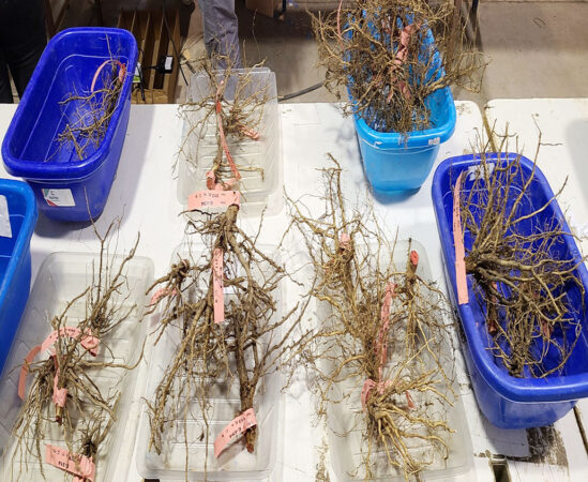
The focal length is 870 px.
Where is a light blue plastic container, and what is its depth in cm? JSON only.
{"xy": [409, 147], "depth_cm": 178.8}
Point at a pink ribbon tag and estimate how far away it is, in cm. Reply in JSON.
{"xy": [460, 245], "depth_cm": 166.3}
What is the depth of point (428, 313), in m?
1.703
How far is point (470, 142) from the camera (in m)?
2.045
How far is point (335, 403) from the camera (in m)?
1.636
